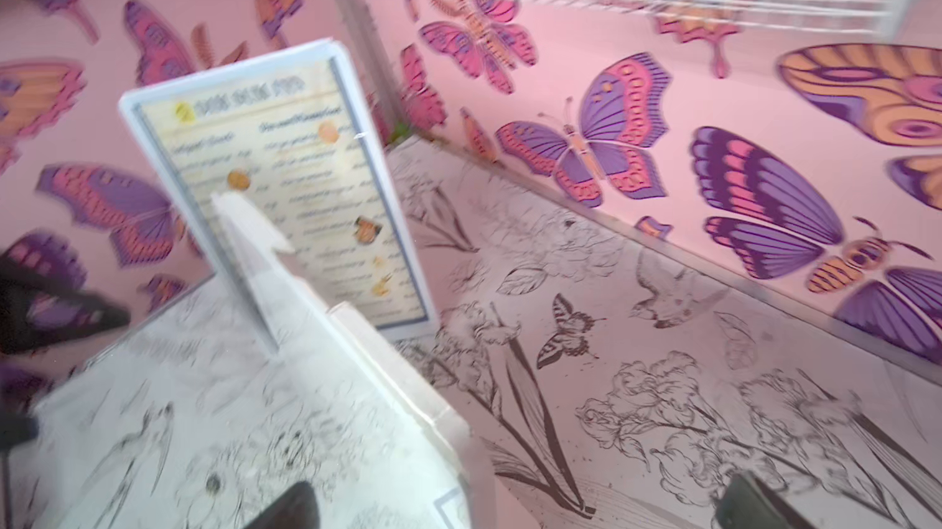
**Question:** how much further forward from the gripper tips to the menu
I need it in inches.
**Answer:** Estimated 14.1 inches.

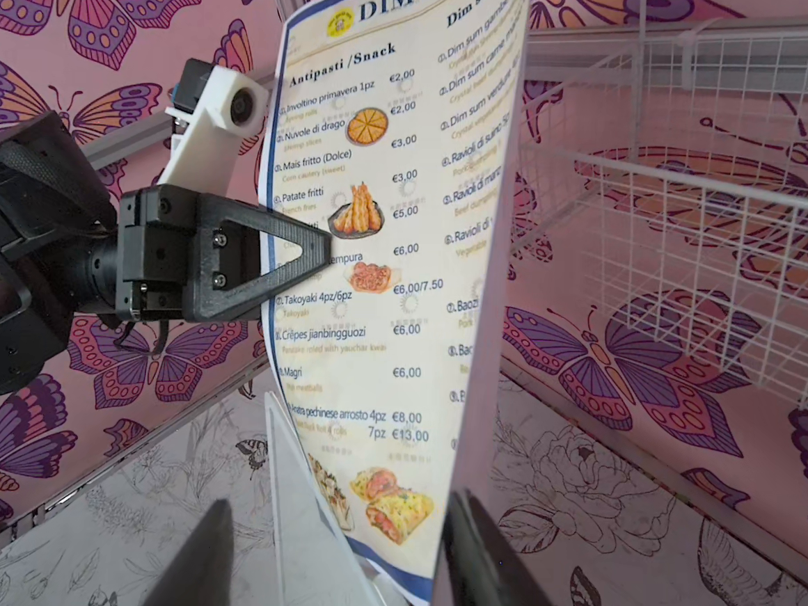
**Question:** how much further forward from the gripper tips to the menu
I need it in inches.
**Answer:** Estimated 7.2 inches.

